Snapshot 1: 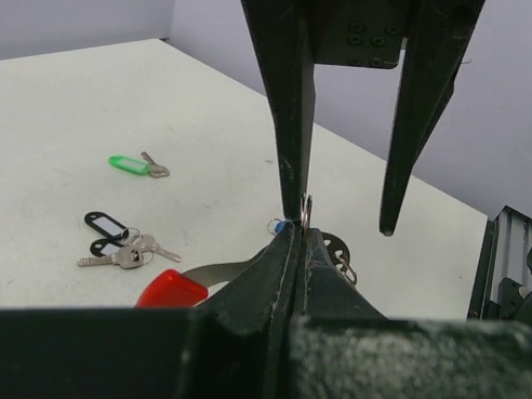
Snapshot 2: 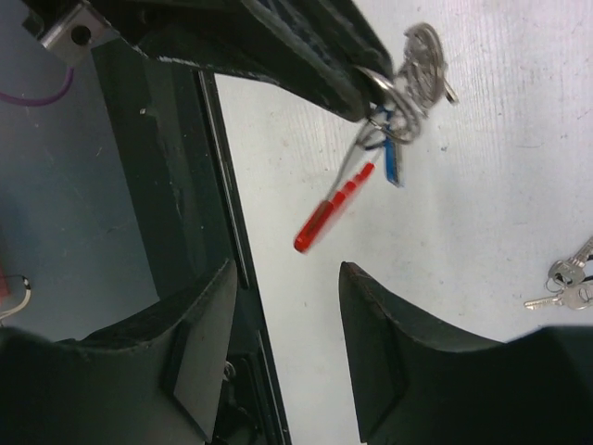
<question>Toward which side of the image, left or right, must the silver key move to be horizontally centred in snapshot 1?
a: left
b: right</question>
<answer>b</answer>
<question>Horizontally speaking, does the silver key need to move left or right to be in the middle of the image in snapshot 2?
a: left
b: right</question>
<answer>a</answer>
